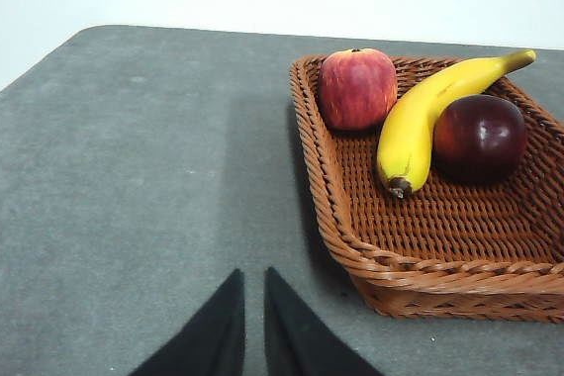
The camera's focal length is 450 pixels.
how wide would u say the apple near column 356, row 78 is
6.6 cm

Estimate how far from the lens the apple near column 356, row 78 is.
37.1 cm

